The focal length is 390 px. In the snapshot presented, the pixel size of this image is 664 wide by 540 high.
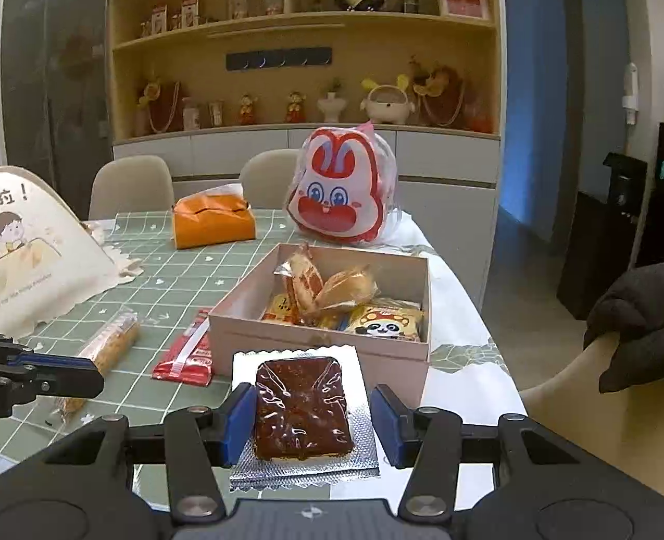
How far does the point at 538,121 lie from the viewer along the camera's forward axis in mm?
2848

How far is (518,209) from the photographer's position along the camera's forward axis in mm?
3333

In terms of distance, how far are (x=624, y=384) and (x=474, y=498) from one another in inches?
15.20

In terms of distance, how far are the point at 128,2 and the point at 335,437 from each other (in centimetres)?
208.2

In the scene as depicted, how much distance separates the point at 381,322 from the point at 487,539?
346mm

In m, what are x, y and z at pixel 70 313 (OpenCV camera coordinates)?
(-0.377, 0.056, 0.468)

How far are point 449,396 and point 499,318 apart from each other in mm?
1858

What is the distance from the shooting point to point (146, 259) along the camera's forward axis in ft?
2.13

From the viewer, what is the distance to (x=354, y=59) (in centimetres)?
156.8

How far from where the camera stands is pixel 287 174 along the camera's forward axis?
4.155ft

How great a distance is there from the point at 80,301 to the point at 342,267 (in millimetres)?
394

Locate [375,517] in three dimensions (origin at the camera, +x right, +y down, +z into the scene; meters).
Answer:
(0.007, 0.038, 0.051)

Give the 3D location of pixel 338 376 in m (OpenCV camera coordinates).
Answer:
(0.003, 0.041, 0.146)

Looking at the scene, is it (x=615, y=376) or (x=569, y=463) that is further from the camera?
(x=615, y=376)

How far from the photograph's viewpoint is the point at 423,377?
0.31 metres

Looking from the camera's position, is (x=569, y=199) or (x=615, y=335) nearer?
(x=615, y=335)

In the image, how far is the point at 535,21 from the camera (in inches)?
96.77

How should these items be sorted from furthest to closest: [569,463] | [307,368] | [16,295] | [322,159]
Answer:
[322,159] > [16,295] > [307,368] > [569,463]

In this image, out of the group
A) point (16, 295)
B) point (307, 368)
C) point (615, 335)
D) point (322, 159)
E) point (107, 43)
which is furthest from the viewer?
point (107, 43)

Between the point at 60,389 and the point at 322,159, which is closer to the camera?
the point at 60,389

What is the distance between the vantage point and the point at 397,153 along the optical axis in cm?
148.0

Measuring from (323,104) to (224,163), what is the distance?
1.673 feet

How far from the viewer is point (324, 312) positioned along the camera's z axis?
42.9 cm
